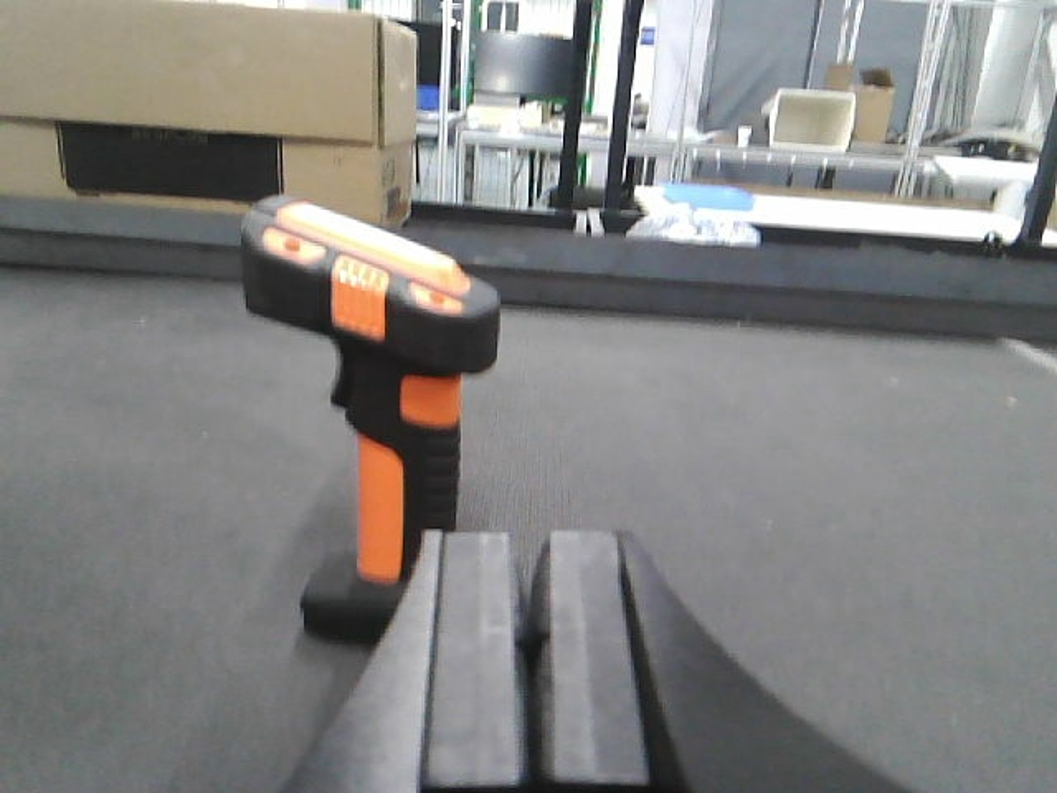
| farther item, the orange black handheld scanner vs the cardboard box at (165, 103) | the cardboard box |
